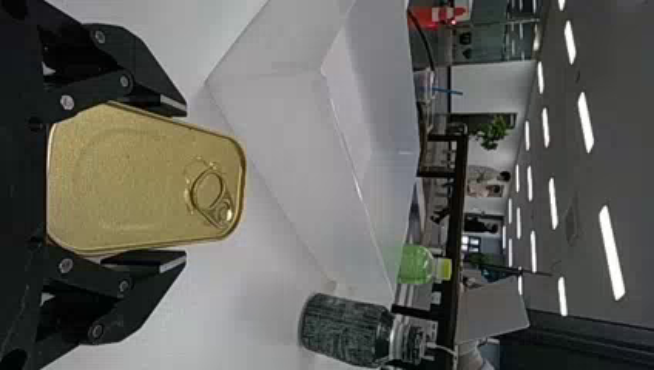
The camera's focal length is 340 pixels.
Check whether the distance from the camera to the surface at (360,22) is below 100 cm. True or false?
True.

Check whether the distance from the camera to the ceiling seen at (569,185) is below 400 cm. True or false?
False.

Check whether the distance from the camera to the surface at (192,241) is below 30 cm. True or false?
True.

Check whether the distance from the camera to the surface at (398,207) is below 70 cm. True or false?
True.

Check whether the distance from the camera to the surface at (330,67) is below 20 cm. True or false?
False.

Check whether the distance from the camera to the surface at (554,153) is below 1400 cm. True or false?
True.

